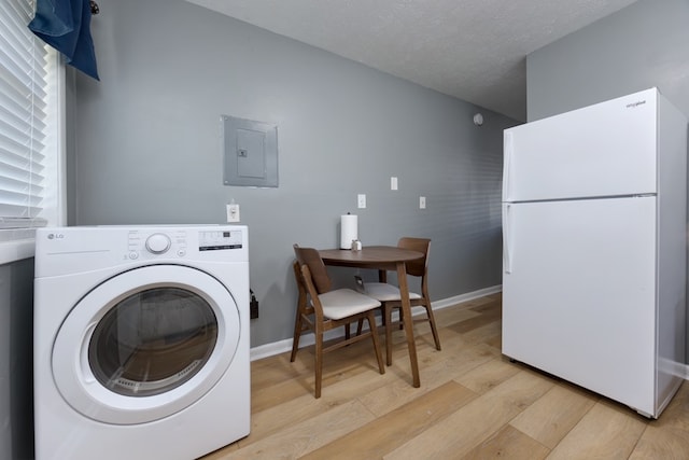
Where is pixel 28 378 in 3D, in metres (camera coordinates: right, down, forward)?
(-1.13, 0.53, 0.96)

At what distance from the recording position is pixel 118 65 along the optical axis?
1483 mm

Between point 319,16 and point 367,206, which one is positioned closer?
point 319,16

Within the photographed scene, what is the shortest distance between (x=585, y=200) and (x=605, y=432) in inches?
41.8

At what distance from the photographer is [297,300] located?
2016 mm

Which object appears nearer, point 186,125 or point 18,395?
point 18,395

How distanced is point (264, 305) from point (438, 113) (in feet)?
8.13

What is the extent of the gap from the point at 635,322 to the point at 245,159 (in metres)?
2.26

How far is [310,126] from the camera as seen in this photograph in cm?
204

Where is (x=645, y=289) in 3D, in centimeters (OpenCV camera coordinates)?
(134, 26, 120)

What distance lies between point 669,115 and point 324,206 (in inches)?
76.2

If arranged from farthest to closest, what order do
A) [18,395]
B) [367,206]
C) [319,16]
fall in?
[367,206] → [319,16] → [18,395]

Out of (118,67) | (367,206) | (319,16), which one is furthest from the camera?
(367,206)

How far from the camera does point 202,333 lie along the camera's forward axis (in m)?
1.09

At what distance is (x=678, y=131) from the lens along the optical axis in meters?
1.41

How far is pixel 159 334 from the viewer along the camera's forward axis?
1045 millimetres

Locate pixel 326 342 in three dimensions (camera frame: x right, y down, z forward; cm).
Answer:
(-14, 87, 207)

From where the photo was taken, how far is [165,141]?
5.22 ft

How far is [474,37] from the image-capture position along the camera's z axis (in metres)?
1.94

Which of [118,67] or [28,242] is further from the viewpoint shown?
[118,67]

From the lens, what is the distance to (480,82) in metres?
2.57

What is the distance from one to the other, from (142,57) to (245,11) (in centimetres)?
69

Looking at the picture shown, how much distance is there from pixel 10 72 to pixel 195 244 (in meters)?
0.84
